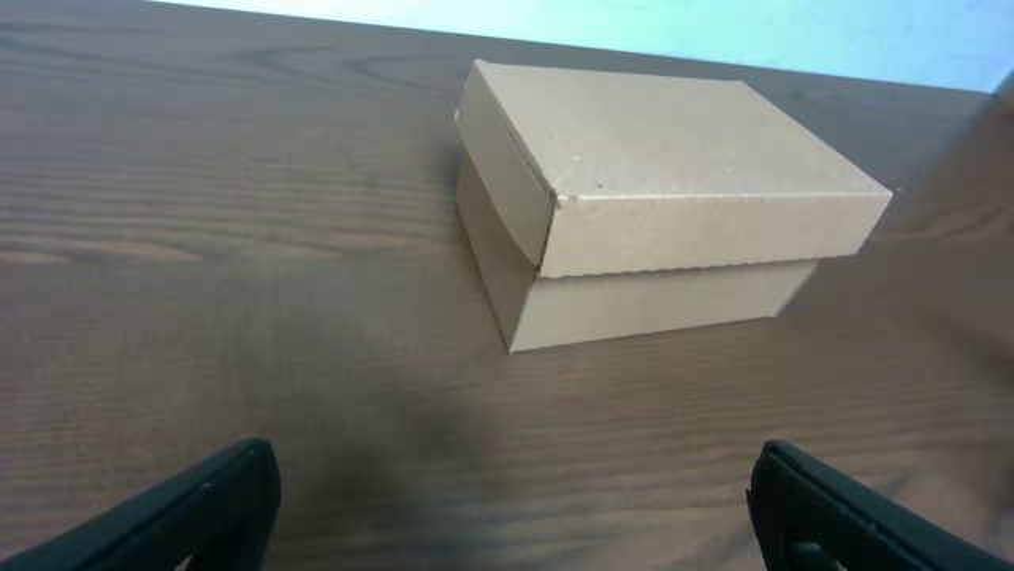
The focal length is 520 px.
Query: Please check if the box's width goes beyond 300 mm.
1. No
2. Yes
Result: 1. No
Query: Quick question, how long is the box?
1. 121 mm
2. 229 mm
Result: 2. 229 mm
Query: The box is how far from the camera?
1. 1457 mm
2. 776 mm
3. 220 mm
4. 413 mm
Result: 3. 220 mm
